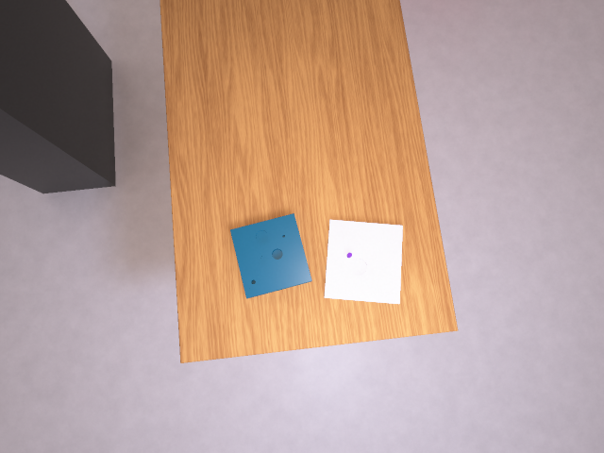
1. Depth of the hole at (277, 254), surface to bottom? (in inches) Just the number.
0.6
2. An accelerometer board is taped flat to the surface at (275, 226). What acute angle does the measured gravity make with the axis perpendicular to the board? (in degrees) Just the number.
0
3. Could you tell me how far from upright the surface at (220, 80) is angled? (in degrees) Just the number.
90
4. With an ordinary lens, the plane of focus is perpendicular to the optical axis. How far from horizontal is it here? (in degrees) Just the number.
11
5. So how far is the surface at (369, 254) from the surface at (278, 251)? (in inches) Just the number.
8.5
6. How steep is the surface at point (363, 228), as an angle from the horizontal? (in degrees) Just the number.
0
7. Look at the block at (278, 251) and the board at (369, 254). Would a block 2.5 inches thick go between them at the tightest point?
no
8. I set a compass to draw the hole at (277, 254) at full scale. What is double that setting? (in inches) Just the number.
1.0
